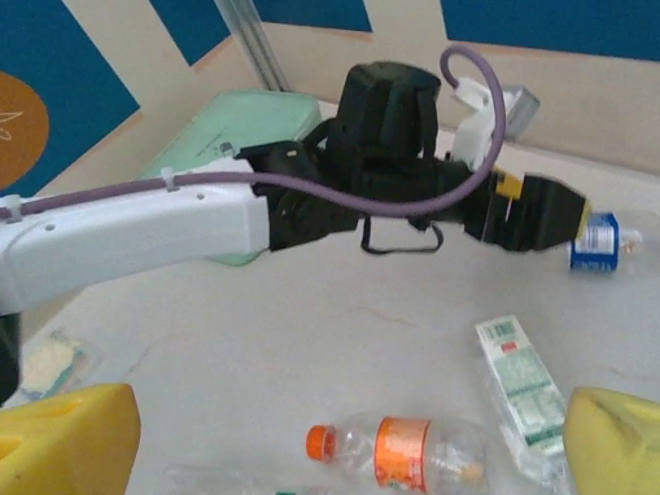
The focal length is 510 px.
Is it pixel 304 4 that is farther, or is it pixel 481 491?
pixel 304 4

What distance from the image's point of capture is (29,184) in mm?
723

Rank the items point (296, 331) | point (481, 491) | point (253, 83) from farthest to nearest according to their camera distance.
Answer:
point (253, 83) > point (296, 331) > point (481, 491)

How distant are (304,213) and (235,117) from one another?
0.442 metres

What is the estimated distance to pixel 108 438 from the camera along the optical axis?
8.7 centimetres

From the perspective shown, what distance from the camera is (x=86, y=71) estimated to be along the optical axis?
725 mm

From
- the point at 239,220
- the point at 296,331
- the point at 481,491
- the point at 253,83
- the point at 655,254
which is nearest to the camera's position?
the point at 239,220

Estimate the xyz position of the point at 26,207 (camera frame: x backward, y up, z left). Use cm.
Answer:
(-31.8, 2.5, 18.8)

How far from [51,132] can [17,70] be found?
0.297 ft

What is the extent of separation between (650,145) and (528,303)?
238 mm

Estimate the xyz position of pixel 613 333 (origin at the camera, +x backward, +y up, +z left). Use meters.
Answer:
(-0.462, -0.079, -0.262)

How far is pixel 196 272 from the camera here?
27.87 inches

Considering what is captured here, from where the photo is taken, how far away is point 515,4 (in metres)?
0.533

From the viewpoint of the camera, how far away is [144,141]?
2.703 feet

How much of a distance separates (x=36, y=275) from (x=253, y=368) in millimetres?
304

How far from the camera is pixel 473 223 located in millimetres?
424

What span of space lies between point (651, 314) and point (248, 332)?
0.423m

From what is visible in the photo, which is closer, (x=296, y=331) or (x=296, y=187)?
(x=296, y=187)

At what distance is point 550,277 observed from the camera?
519mm

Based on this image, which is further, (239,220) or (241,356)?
(241,356)

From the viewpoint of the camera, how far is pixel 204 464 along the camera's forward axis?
1.714 feet

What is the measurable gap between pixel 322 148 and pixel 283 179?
0.245ft

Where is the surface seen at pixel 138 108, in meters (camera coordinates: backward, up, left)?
(-0.796, 0.218, 0.300)
